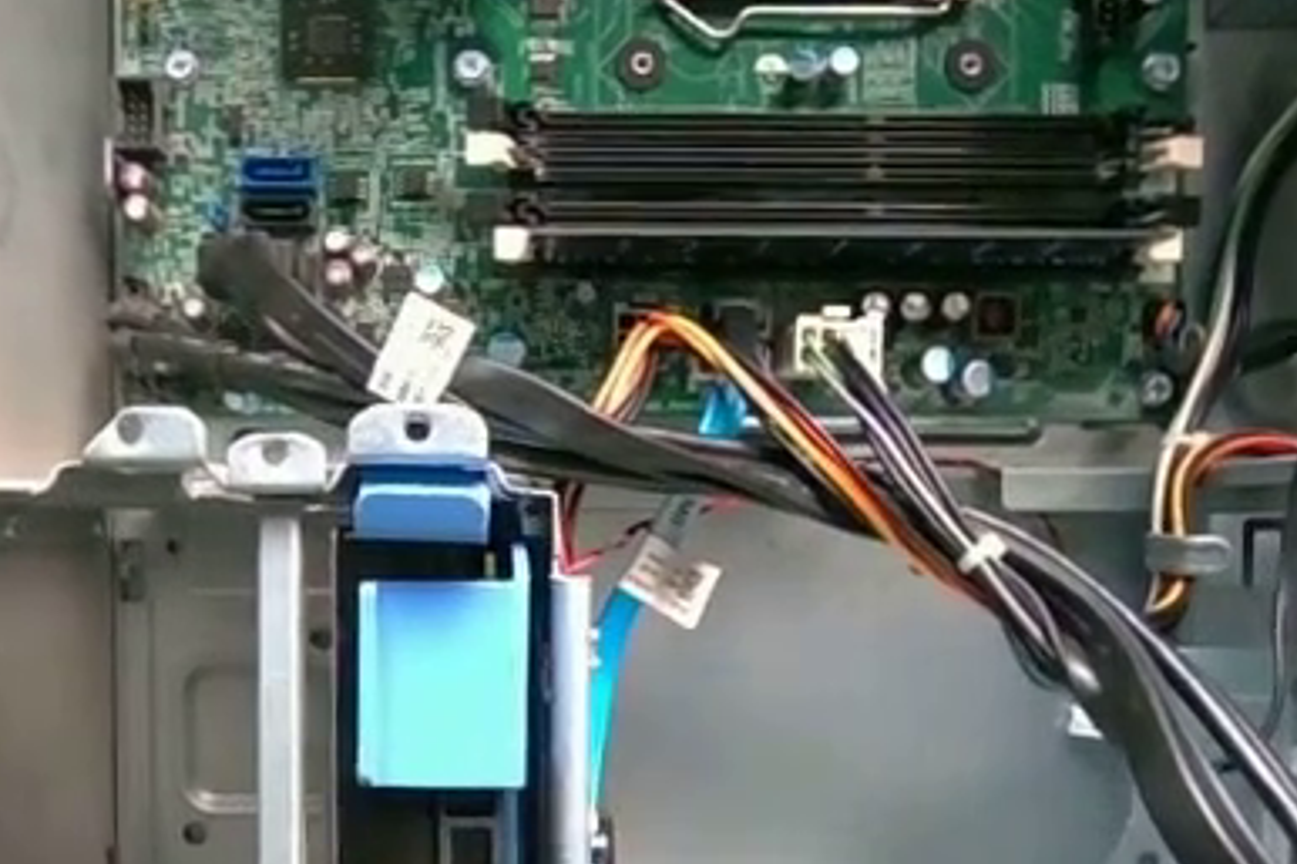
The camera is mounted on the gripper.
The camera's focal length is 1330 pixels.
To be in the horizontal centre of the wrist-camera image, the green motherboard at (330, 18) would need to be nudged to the right.
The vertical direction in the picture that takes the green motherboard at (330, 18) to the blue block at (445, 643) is down.
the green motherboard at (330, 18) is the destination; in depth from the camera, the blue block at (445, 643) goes farther
